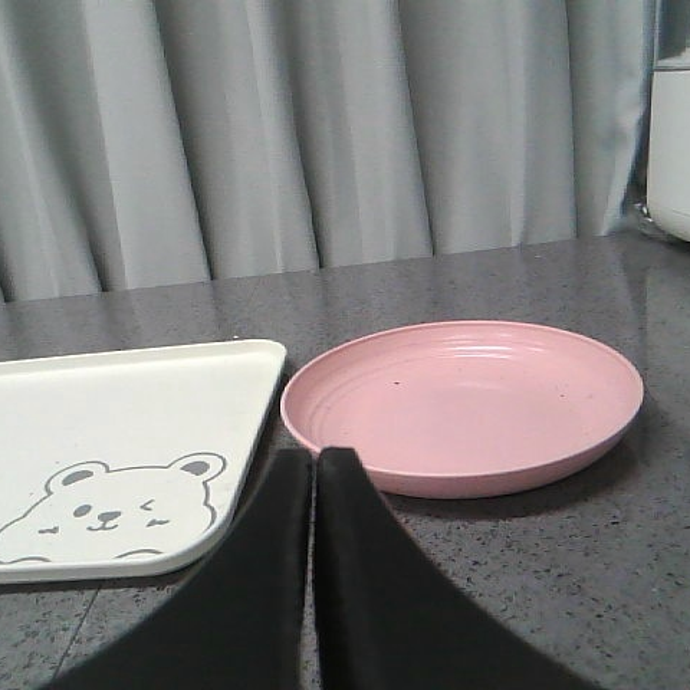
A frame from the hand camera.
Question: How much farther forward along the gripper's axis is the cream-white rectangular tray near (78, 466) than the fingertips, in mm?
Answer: 266

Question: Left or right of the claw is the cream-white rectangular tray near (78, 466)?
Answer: left

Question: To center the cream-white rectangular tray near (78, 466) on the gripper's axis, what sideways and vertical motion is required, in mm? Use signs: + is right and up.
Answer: [-137, -161]

